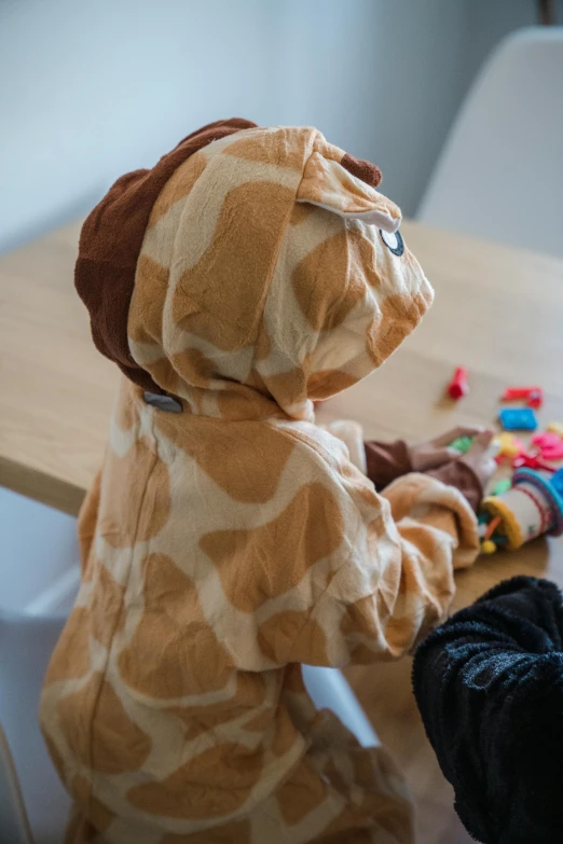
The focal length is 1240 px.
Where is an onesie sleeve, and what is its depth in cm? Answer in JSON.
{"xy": [384, 573], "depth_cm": 101.7}
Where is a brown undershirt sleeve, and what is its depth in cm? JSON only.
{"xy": [401, 465], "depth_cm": 119.3}
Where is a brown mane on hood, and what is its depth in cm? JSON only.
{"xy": [124, 247], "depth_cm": 92.3}
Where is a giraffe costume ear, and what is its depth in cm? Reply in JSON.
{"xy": [348, 191], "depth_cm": 92.2}
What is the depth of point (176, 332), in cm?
91.1
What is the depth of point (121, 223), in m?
0.926
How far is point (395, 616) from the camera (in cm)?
104.1
